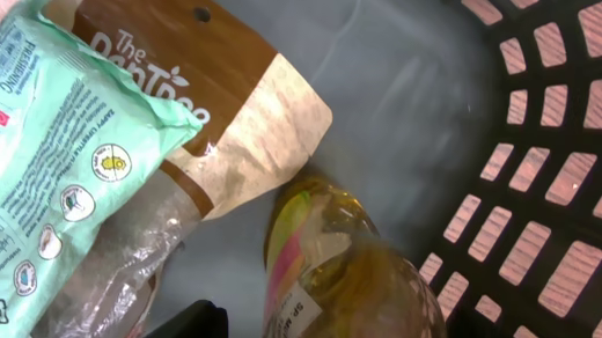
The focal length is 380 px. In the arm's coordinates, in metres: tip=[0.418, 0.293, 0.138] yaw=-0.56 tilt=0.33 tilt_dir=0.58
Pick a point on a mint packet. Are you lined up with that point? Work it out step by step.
Mint packet: pixel (49, 153)
Where the gripper would land: (330, 321)
Gap right in the picture ≈ -0.092 m
Gap up in the picture ≈ 0.039 m
Picture right, in the arm's axes = (cos(yaw), sin(yaw)) = (cos(-0.56), sin(-0.56)) = (0.847, -0.531)
Picture up, in the arm's axes = (-sin(yaw), cos(yaw)) = (0.531, 0.847)
Move = gap right * picture right + gap up * picture up = -0.092 * (0.847, -0.531) + 0.039 * (0.531, 0.847) = (-0.057, 0.082) m
Target = tip + move = (0.418, 0.293) + (-0.057, 0.082) = (0.361, 0.375) m
Distance to move = sqrt((-0.057)^2 + 0.082^2) = 0.100 m
Lined up (within 0.02 m)? 0.100 >= 0.02, so no
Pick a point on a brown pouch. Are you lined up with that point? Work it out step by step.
Brown pouch: pixel (229, 107)
Where the gripper would land: (330, 321)
Gap right in the picture ≈ -0.032 m
Gap up in the picture ≈ 0.057 m
Picture right, in the arm's axes = (cos(yaw), sin(yaw)) = (cos(-0.56), sin(-0.56)) = (0.847, -0.531)
Picture up, in the arm's axes = (-sin(yaw), cos(yaw)) = (0.531, 0.847)
Move = gap right * picture right + gap up * picture up = -0.032 * (0.847, -0.531) + 0.057 * (0.531, 0.847) = (0.003, 0.065) m
Target = tip + move = (0.418, 0.293) + (0.003, 0.065) = (0.421, 0.358) m
Distance to move = sqrt(0.003^2 + 0.065^2) = 0.065 m
Lined up (within 0.02 m)? 0.065 >= 0.02, so no
